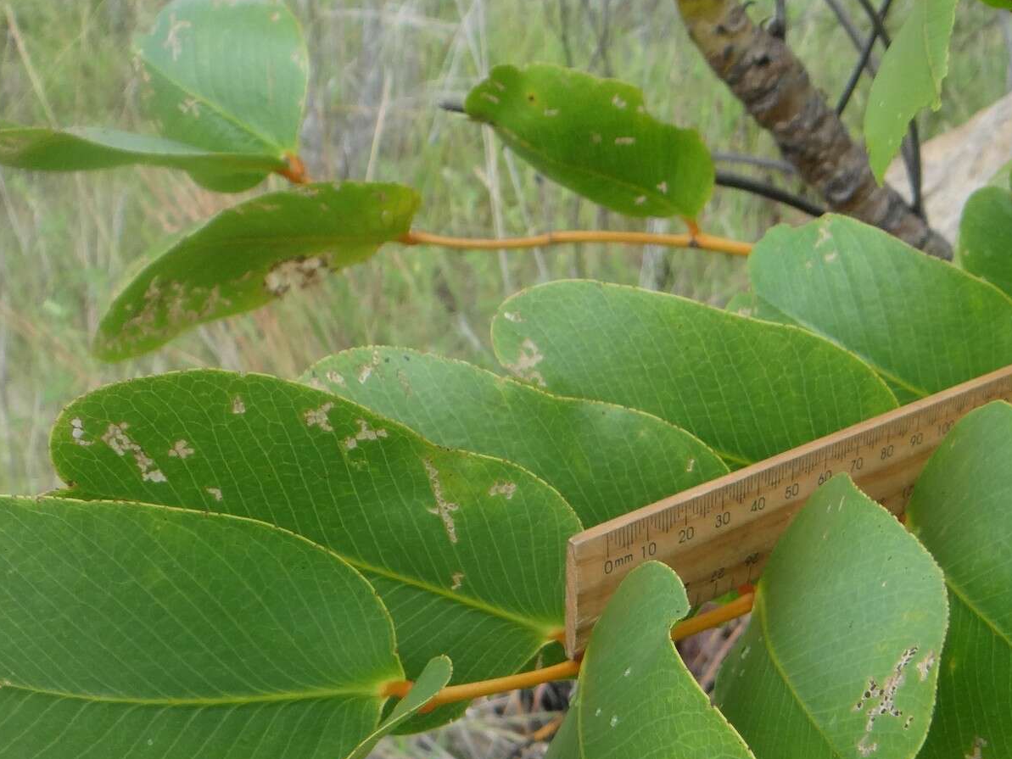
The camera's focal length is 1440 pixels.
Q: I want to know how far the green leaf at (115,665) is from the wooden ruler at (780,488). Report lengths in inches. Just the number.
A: 6.8
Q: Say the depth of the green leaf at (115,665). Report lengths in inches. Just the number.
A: 12.8
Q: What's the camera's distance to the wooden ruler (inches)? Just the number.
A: 15.2
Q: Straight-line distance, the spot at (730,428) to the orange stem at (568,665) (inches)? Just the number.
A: 3.1
